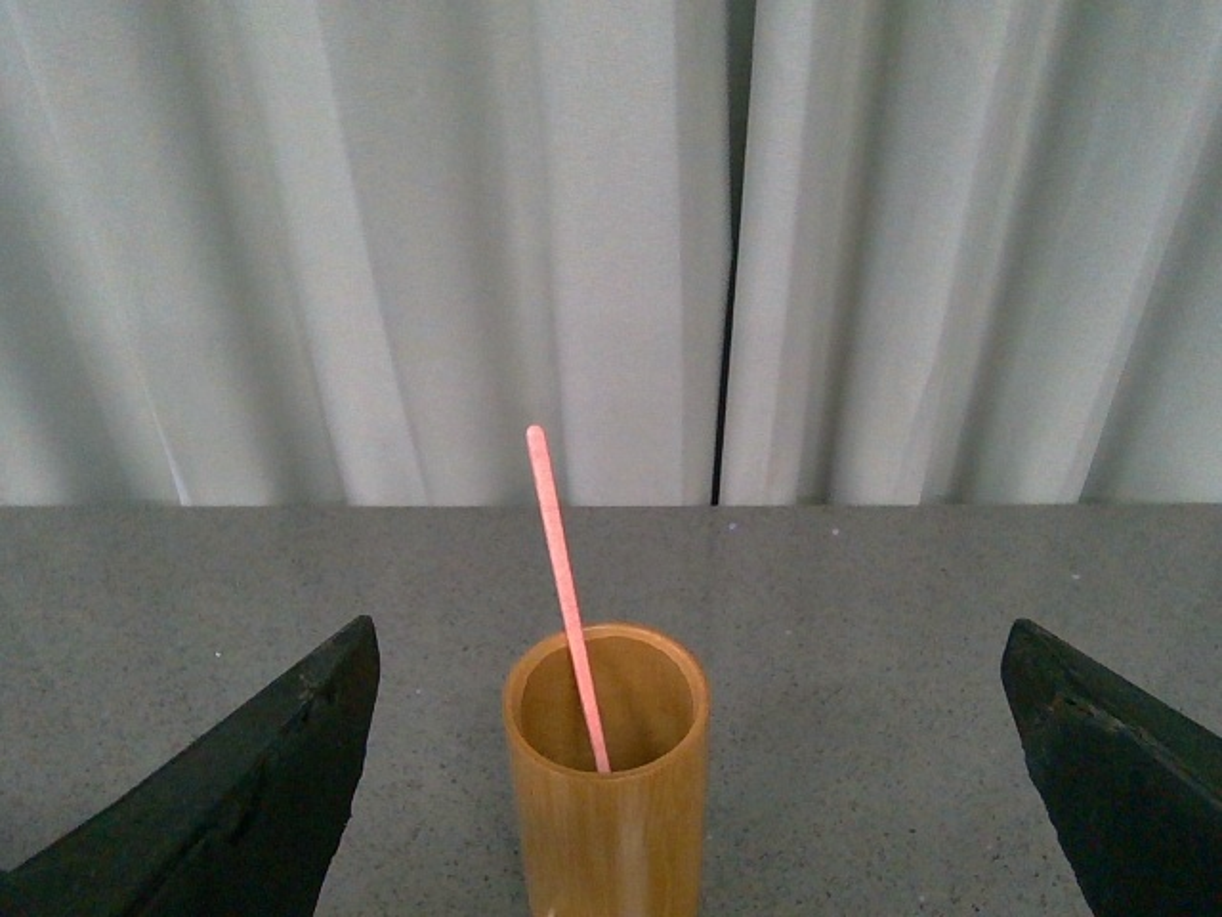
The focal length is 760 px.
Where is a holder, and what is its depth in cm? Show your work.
Position in the image: (606, 803)
Endpoints: (512, 769), (705, 769)
Apparent size = 705 − 512 = 193 px
Actual size ≈ 7.2 cm
Depth = focal length × actual size / apparent size = 760 × 7.2 / 193 = 28.4 cm
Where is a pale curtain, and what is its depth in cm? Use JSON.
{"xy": [382, 232], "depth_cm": 52.0}
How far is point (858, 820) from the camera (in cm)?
38.7
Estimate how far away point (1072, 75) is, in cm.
50.7
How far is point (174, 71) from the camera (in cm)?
49.4
